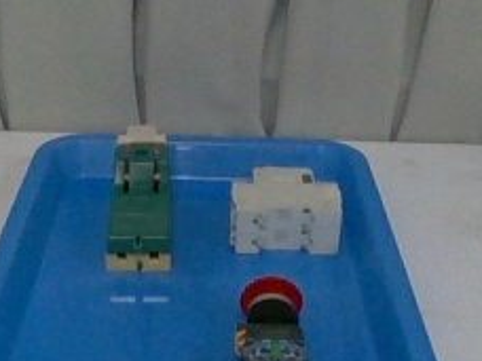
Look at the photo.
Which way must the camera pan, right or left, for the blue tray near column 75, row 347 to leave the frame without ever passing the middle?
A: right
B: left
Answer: A
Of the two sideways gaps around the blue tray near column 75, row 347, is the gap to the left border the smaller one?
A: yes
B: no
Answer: A
